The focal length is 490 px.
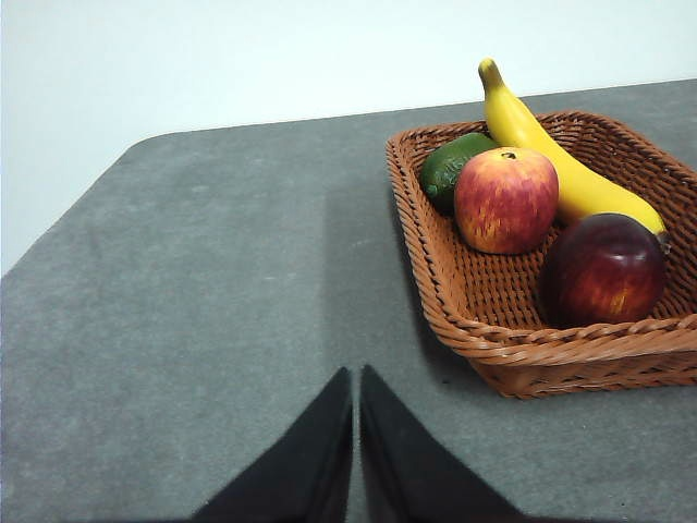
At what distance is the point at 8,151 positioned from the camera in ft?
2.30

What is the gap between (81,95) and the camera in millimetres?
669

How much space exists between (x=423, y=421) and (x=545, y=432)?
5.9cm

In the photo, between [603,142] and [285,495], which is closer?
[285,495]

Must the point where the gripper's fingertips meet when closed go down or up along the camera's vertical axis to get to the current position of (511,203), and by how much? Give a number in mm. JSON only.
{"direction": "up", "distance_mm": 68}

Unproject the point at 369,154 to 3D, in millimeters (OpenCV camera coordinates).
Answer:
(15, -127, 580)

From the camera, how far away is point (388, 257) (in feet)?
1.27

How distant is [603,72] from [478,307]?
1.810 feet

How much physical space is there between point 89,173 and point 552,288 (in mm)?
683

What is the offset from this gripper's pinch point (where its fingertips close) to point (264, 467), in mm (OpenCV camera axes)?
(-16, 3, -45)

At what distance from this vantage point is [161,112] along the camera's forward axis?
2.255ft

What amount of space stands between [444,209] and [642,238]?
6.54 inches

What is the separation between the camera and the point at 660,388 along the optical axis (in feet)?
0.85

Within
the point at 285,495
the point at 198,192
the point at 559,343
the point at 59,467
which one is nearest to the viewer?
the point at 285,495

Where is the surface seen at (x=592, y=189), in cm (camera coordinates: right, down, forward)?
(16.2, -5.0, 34.1)

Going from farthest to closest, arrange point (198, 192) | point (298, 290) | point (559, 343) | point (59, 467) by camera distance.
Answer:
point (198, 192), point (298, 290), point (59, 467), point (559, 343)

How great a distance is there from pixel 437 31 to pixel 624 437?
1.870 ft

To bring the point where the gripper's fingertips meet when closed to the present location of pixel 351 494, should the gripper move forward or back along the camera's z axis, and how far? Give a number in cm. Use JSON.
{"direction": "forward", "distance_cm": 10.3}

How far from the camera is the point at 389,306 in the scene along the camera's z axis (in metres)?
0.34

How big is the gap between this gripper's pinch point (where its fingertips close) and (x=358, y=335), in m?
0.19

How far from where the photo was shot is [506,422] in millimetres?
251

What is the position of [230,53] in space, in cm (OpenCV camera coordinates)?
(-16.6, -27.4, 65.4)

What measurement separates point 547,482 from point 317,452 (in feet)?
0.59

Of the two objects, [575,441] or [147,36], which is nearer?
[575,441]

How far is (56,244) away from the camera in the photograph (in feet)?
1.49

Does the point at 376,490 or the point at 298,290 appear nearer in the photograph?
the point at 376,490

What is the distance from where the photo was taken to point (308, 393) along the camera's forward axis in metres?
0.28
